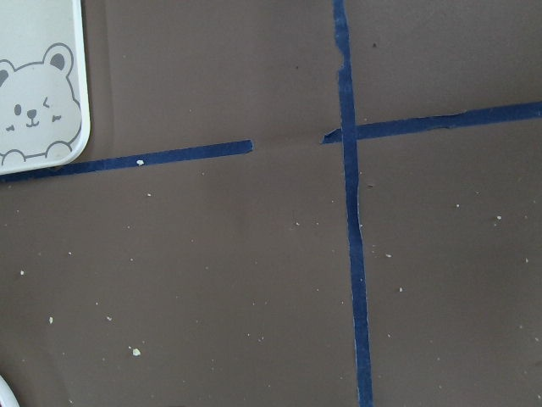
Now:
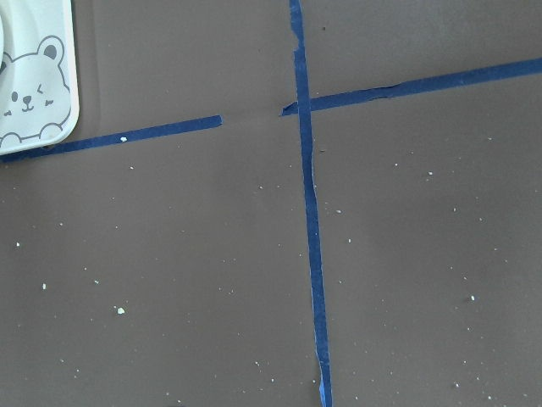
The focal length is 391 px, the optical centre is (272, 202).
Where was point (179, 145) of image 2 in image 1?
[203, 172]
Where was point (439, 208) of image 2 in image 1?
[509, 257]
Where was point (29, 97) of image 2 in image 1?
[34, 111]
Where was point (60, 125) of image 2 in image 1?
[69, 144]
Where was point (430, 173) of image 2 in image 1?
[499, 217]
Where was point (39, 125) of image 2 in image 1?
[45, 143]
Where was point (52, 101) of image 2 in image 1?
[59, 116]
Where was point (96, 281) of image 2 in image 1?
[109, 318]
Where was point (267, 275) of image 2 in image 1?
[303, 322]
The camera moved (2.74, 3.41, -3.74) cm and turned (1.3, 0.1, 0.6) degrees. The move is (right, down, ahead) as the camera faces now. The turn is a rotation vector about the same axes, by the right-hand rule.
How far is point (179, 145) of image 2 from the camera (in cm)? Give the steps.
In image 1: (203, 172)
Lens distortion: small
With the camera's turn undone = (203, 172) rotated by (-1.3, -0.1, -0.6) degrees = (202, 182)
Shift in y = 182 − 145 = 37 px
Pixels from centre = 182 − 202 = -20 px
Depth = (focal length × move down − pixels from centre × move ahead) / shift = (391 × 3.41 − (-20) × (-3.74)) / 37 = (1333.31 − 74.8) / 37 = 1258.51 / 37 = 34.0 cm
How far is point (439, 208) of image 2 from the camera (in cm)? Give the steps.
In image 1: (509, 257)
Lens distortion: small
With the camera's turn undone = (509, 257) rotated by (-1.3, -0.1, -0.6) degrees = (509, 264)
Shift in x = 509 − 439 = 70 px
Pixels from centre = 509 − 272 = 237 px
Depth = (focal length × move right − pixels from centre × move ahead) / shift = (391 × 2.74 − 237 × (-3.74)) / 70 = (1071.34 − (-886.38)) / 70 = 1957.72 / 70 = 28.0 cm
